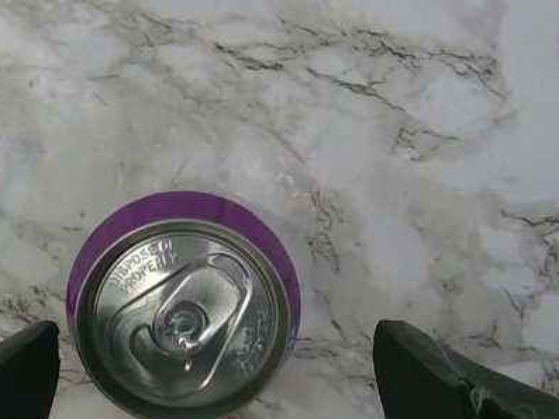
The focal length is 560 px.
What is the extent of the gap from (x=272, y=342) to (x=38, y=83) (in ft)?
0.531

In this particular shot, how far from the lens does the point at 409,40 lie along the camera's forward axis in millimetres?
254

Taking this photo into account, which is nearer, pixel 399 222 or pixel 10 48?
pixel 10 48

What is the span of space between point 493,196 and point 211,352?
0.178m

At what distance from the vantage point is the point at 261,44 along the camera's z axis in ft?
0.804

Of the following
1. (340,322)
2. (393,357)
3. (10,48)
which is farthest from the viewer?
(340,322)

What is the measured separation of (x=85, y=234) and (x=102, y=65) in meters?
0.073

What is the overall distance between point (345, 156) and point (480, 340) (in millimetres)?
112

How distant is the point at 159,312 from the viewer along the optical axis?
0.134m

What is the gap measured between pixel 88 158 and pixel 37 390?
0.135 m

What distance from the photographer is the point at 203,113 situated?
0.800 ft

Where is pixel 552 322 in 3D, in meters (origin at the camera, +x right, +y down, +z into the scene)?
(0.133, 0.056, 0.275)

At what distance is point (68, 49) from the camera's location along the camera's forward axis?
9.20 inches

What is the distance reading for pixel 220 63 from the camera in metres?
0.243

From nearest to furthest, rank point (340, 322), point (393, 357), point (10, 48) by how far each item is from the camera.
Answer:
1. point (393, 357)
2. point (10, 48)
3. point (340, 322)

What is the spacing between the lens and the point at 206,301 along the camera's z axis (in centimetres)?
13.5

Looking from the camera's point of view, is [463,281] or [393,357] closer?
[393,357]

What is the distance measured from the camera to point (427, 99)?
0.257 meters

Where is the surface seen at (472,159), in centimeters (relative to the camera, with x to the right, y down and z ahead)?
(8.8, -2.2, 26.3)

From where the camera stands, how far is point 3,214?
0.769ft

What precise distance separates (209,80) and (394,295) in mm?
129

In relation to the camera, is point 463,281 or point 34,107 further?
point 463,281

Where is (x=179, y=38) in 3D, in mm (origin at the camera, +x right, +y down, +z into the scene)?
(-43, -72, 240)
